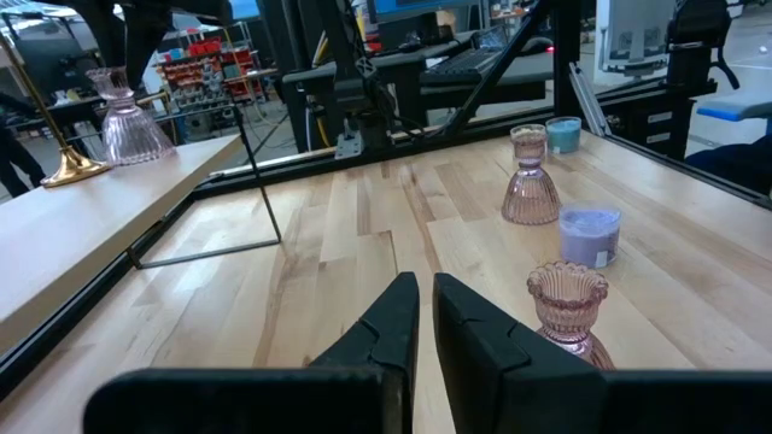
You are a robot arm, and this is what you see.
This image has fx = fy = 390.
**fingertips to the purple candle near <588, 217> under 5.3 inches?**
no

